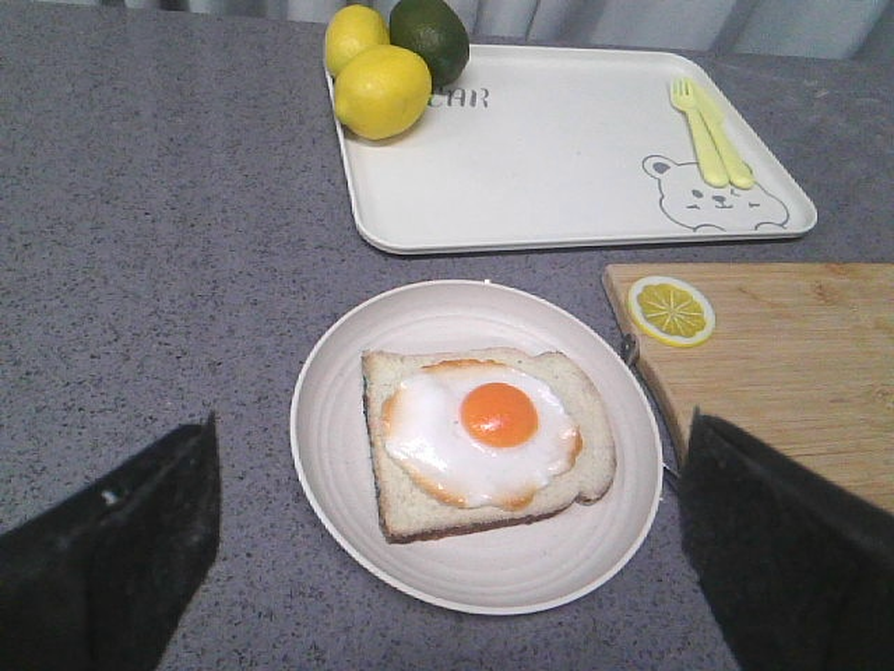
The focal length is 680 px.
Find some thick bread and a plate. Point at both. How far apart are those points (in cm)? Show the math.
Thick bread: at (411, 516), depth ≈ 33.3 cm
Plate: at (517, 569), depth ≈ 33.8 cm
Difference across the image ≈ 5.9 cm
Depth difference = 33.8 - 33.3 = 0.5 cm
Total distance = √(difference across the image² + depth difference²) = √(5.9² + 0.5²) = 5.9 cm
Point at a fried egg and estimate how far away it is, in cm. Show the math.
Position in the image: (479, 432)
Edges: (426, 368), (533, 497)
Size in pixels = √((533 - 426)² + (497 - 368)²) = 168 px
Real size ≈ 8.9 cm
Depth = focal length × real size / size in pixels = 680 × 8.9 / 168 = 36.0 cm
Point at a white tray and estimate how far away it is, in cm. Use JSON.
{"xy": [551, 147], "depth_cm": 58.1}
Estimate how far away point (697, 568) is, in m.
0.099
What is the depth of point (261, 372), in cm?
39.3
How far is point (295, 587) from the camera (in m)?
0.320
